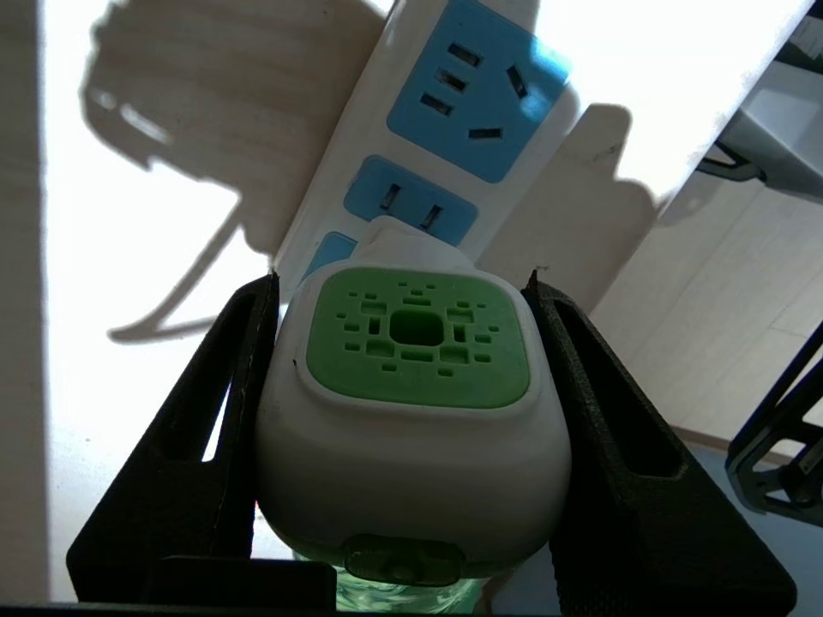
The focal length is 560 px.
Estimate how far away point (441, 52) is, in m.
0.16
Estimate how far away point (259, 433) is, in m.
0.08
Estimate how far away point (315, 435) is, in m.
0.08
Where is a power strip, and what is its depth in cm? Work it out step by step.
Location: (457, 121)
Endpoints: (340, 119), (516, 204)
Span in pixels = sqrt((516 - 340)^2 + (204 - 119)^2) = 195 px
Actual span ≈ 6.3 cm
Depth = focal length * actual span / span in pixels = 560 * 6.3 / 195 = 18.1 cm
